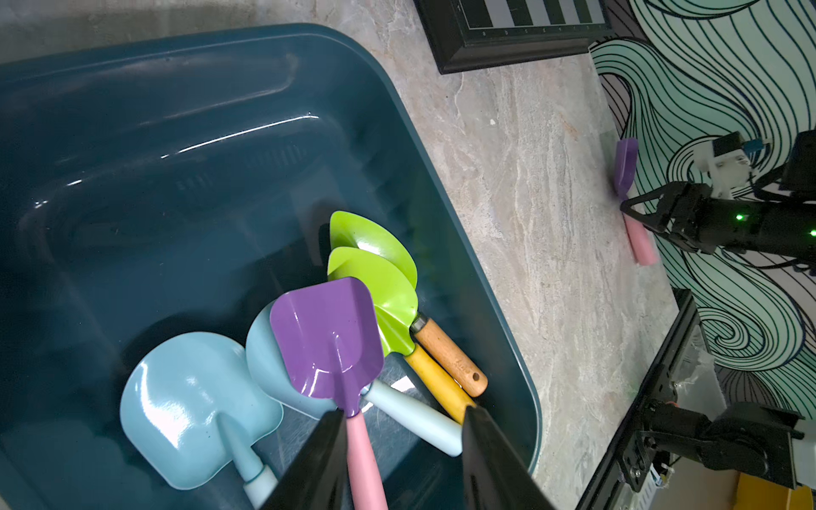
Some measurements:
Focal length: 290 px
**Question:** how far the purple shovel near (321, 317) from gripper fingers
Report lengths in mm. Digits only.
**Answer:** 114

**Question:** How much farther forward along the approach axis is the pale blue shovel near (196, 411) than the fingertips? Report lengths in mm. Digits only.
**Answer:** 59

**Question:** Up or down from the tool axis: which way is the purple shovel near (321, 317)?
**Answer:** down

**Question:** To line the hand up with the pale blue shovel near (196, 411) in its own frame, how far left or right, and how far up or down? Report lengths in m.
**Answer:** 0.13 to the left and 0.08 down

